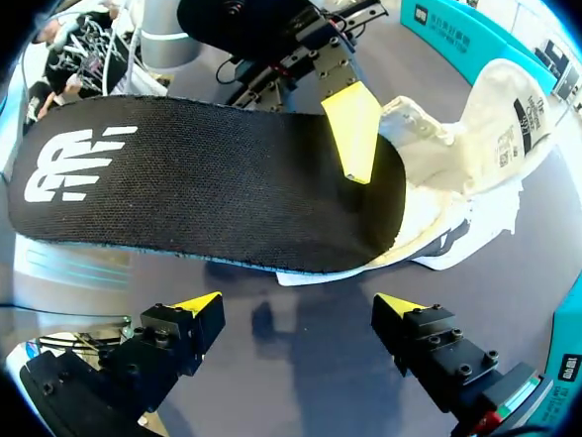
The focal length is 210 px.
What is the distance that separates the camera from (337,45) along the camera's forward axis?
0.272ft

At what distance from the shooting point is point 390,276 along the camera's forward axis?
0.17 metres

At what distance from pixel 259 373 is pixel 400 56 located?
539 millimetres

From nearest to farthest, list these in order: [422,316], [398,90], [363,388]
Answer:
1. [422,316]
2. [363,388]
3. [398,90]

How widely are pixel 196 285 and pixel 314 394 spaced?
0.17m

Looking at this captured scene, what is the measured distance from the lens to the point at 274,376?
165mm

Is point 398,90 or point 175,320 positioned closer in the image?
point 175,320

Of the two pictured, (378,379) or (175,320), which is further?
(378,379)

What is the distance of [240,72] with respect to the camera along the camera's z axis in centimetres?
11.9

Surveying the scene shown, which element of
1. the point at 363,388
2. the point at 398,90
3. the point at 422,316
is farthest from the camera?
the point at 398,90

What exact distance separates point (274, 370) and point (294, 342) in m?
0.04

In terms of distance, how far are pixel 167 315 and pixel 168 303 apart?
18.6 centimetres

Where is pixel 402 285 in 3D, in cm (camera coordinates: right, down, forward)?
(10.5, 6.4, 17.0)

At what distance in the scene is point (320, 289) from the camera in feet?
0.61

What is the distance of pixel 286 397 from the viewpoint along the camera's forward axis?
15.5 cm

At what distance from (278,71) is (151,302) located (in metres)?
0.29

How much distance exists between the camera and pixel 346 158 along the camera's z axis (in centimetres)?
7.9

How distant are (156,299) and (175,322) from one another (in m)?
0.21

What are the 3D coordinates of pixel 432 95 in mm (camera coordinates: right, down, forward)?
(219, -195, 229)

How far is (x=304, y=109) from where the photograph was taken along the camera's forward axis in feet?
0.84

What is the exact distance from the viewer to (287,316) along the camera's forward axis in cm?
18.3

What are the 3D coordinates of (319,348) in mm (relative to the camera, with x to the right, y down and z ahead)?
(26, 122, 168)
